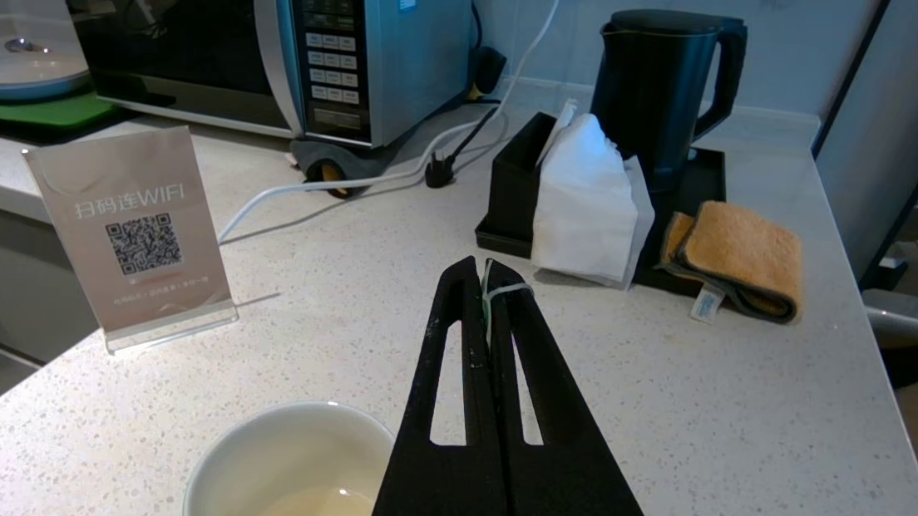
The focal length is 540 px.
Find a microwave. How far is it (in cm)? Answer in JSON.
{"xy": [313, 69], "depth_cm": 63.0}
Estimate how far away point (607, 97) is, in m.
0.611
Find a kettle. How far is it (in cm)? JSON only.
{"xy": [660, 42], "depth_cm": 55.1}
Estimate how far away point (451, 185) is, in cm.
65.8
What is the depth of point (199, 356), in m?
0.416
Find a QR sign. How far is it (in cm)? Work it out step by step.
Position in the image: (143, 238)
Edges: (138, 219), (150, 269)
Size in pixels = √((150 − 138)² + (269 − 219)²) = 51 px
Real size ≈ 4.0 cm
Distance from the camera = focal length × real size ÷ size in pixels = 540 × 4.0 ÷ 51 = 42.4 cm
